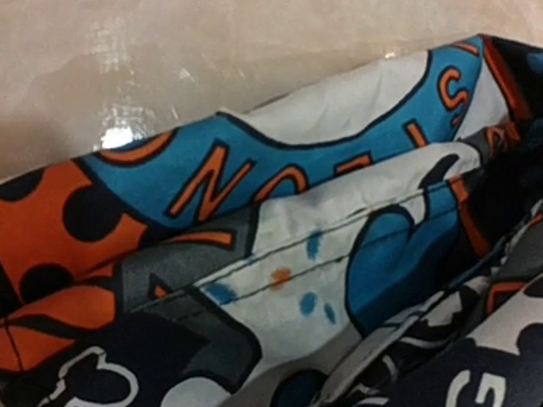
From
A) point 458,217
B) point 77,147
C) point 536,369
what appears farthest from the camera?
point 458,217

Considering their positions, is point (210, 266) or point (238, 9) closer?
point (210, 266)

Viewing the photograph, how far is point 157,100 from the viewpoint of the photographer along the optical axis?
0.388 feet

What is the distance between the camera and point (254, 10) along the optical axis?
0.418 ft

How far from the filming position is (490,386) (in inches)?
3.50

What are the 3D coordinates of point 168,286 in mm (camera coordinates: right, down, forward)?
(-22, 17, 99)

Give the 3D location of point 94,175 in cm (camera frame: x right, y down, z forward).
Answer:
(-3.7, -0.6, 9.5)

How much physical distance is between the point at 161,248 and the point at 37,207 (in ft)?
0.093

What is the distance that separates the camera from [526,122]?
6.27 inches

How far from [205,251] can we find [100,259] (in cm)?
2.3

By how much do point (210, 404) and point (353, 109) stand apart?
8.8 centimetres

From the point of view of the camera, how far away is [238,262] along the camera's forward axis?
0.108m

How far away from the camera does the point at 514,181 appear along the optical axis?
14.8cm

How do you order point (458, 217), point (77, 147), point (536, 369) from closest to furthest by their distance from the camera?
point (536, 369) < point (77, 147) < point (458, 217)

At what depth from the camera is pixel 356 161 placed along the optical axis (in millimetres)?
130

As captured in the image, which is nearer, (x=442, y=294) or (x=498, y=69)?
(x=442, y=294)

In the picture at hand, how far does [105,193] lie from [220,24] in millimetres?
58

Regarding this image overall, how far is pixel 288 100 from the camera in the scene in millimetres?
117

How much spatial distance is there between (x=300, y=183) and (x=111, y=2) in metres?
0.069

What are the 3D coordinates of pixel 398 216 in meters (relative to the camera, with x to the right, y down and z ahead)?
(0.035, 0.003, 0.130)

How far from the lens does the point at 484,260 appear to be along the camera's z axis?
0.126 meters

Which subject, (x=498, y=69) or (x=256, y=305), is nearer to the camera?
(x=256, y=305)
